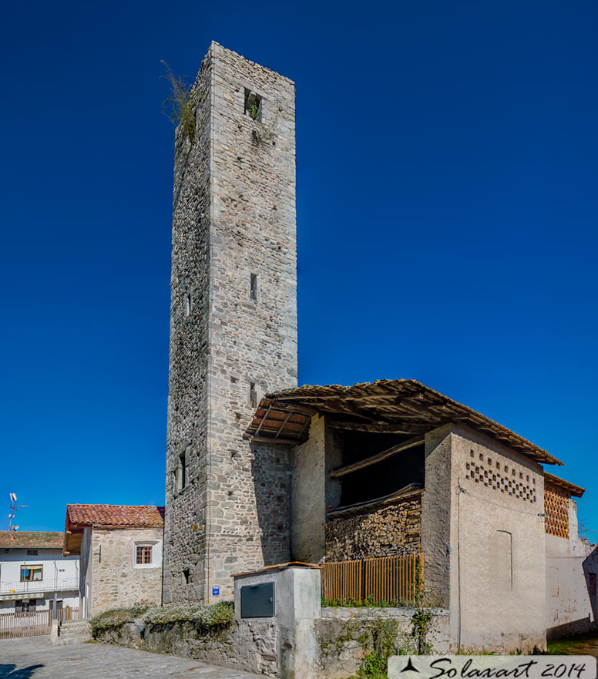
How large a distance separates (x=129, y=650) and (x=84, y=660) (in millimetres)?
1616

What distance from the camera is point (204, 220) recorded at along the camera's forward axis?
1855 cm

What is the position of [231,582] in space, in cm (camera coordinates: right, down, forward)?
(-162, 580, 1578)

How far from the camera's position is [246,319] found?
1814 cm

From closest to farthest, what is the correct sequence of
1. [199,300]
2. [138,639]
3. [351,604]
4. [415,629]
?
[415,629]
[351,604]
[138,639]
[199,300]

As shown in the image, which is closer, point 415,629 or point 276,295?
point 415,629

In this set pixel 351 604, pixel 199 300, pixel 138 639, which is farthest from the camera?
pixel 199 300

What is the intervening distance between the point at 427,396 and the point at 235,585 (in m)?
4.57

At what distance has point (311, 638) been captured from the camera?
30.6 ft

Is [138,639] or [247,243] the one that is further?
[247,243]

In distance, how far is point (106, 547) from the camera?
21197 mm

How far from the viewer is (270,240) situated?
763 inches

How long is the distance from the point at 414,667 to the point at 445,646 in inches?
42.7

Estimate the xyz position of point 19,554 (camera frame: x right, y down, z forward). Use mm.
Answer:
(-17324, 13316, 40651)

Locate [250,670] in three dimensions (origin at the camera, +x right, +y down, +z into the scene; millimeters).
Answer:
(-746, 5112, 10223)

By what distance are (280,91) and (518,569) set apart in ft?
52.6

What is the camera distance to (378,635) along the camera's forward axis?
9755 millimetres

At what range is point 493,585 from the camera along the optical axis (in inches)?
481

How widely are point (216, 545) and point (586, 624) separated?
407 inches

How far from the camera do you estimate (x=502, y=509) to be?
1305cm

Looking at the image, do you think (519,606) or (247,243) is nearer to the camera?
(519,606)

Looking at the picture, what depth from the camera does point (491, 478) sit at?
1282 centimetres

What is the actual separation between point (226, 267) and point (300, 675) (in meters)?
11.4
